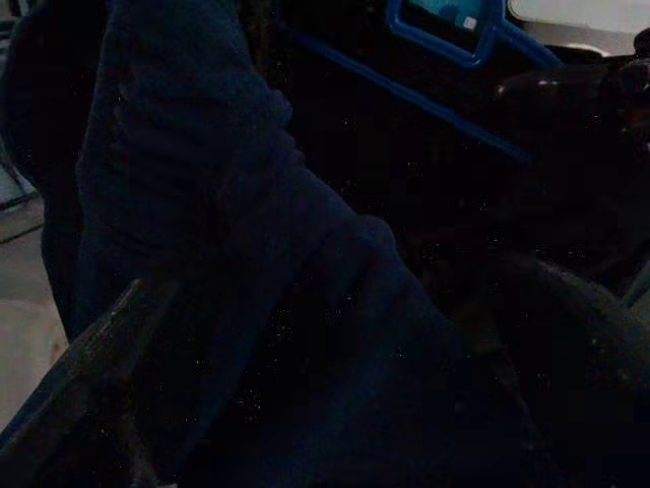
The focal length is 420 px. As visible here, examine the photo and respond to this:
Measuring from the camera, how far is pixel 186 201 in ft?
0.350

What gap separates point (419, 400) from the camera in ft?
0.320

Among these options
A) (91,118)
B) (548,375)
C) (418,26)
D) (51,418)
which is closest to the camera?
(51,418)

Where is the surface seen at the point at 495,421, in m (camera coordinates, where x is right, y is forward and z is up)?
(0.038, 0.093, -0.040)

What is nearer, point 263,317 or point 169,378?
point 169,378

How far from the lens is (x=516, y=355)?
9.0 cm

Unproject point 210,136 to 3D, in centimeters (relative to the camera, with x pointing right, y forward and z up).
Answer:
(-3.1, 10.9, 2.8)

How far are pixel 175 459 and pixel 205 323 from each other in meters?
0.026

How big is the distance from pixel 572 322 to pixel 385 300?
0.042 m

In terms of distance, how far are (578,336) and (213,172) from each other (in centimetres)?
9.0

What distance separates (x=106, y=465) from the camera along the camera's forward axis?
0.060m

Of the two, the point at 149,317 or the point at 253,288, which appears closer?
the point at 149,317

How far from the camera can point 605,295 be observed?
74mm

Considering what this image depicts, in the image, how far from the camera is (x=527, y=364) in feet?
0.282

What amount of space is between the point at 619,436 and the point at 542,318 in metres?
0.024

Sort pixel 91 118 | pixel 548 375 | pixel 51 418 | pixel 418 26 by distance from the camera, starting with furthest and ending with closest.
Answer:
pixel 418 26
pixel 91 118
pixel 548 375
pixel 51 418

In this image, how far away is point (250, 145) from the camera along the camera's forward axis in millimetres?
109

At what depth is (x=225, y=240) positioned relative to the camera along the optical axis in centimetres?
10.9

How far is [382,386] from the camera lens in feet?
0.325

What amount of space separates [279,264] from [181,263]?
0.102 ft

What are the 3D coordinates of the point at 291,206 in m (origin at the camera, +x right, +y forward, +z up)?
(-0.009, 0.109, 0.009)

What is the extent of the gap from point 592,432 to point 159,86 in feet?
0.377

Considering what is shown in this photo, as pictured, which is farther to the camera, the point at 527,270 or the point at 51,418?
the point at 527,270
